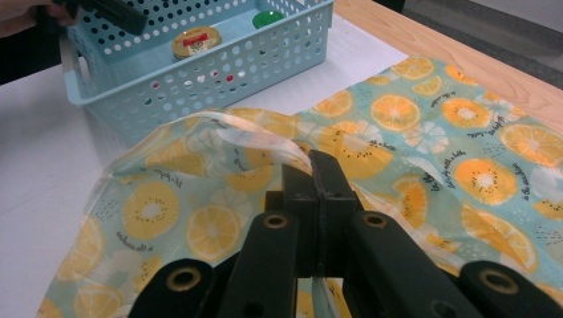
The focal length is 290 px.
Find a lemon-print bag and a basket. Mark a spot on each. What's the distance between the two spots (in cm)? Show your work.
Lemon-print bag: pixel (450, 160), depth ≈ 26.6 cm
Basket: pixel (140, 89), depth ≈ 27.3 cm
Offset across the image ≈ 29.9 cm
Depth offset = 27.3 − 26.6 = 0.7 cm
Total distance = √(offset across the image² + depth offset²) = √(29.9² + 0.7²) = 29.9 cm
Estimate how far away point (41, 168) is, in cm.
32.5
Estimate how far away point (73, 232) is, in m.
0.27
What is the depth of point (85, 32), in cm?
38.6
